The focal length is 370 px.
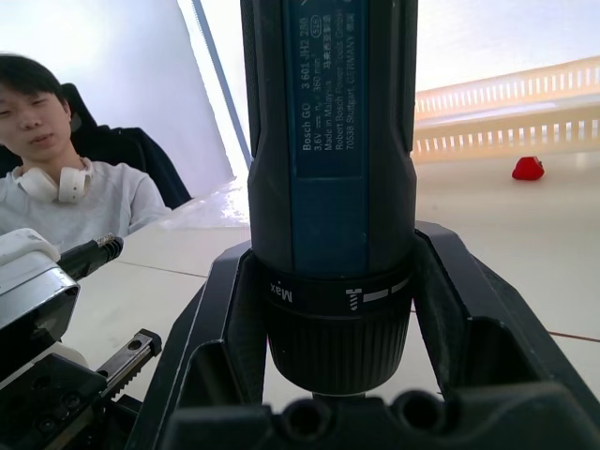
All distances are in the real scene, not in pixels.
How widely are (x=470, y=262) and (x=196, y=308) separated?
5.2cm

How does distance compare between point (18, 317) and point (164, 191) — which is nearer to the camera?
point (18, 317)

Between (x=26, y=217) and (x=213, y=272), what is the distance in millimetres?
975

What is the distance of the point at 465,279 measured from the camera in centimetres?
6.5

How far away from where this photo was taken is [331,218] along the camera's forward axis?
0.232ft

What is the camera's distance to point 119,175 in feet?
3.037

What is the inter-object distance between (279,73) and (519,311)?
0.058 m

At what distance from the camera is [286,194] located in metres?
0.071

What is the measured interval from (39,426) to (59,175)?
896mm

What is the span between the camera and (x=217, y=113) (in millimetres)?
1043

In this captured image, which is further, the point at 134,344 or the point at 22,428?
the point at 134,344

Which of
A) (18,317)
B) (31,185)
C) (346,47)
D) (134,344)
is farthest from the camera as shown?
(31,185)

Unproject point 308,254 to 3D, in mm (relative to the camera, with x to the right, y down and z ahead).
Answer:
(2, 6, 74)

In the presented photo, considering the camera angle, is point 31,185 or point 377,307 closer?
point 377,307

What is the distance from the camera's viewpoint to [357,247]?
2.85 inches

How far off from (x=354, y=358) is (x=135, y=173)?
0.979 metres

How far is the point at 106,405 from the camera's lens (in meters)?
0.156

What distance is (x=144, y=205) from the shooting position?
86.4 cm

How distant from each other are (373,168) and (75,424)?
15.1 cm

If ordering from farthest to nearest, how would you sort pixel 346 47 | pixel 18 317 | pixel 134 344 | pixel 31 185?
1. pixel 31 185
2. pixel 134 344
3. pixel 18 317
4. pixel 346 47

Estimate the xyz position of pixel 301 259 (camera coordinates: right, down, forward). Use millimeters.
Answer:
(1, 7, 74)

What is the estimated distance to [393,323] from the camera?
0.268ft

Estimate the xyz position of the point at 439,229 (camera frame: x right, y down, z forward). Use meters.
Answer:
(0.032, 0.001, 0.082)
